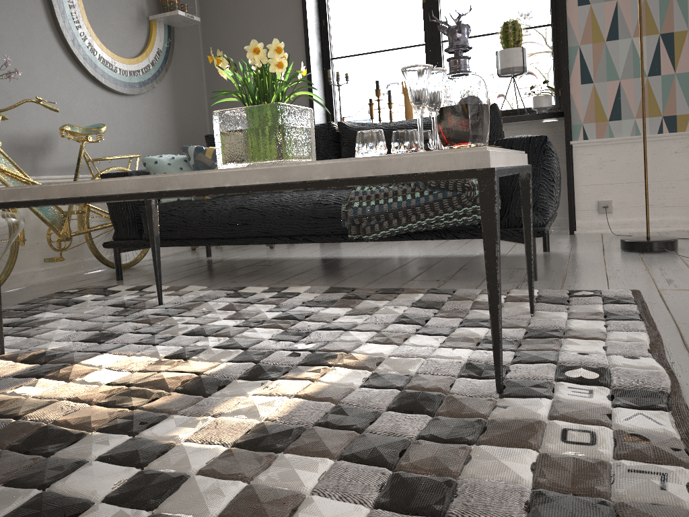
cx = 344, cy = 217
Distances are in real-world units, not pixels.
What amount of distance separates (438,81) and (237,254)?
8.98 ft

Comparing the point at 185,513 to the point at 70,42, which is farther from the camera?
the point at 70,42

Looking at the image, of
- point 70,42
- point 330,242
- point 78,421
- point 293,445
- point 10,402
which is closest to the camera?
point 293,445

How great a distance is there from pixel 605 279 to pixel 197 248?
10.3 feet

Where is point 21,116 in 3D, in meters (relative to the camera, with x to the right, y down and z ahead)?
(-1.78, -0.56, 3.28)

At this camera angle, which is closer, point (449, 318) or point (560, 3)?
point (449, 318)

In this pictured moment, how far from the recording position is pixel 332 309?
2077 millimetres

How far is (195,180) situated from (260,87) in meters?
0.45

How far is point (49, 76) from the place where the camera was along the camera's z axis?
346 cm

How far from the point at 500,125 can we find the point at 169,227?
1.76 meters

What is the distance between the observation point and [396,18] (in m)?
35.6

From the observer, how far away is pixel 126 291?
2.74 metres

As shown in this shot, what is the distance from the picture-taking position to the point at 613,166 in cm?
374

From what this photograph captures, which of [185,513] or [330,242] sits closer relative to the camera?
[185,513]

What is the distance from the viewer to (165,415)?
119cm

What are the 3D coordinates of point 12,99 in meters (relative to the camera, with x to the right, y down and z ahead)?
(-1.80, -0.64, 3.23)

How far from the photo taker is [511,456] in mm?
903

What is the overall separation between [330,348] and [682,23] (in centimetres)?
321

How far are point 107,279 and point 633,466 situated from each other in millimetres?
3005

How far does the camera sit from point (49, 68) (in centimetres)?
346

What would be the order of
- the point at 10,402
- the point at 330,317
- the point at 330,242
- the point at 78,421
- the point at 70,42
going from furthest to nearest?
the point at 70,42
the point at 330,242
the point at 330,317
the point at 10,402
the point at 78,421

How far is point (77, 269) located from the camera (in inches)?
141

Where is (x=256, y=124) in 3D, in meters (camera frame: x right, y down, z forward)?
(-0.24, -0.26, 1.64)
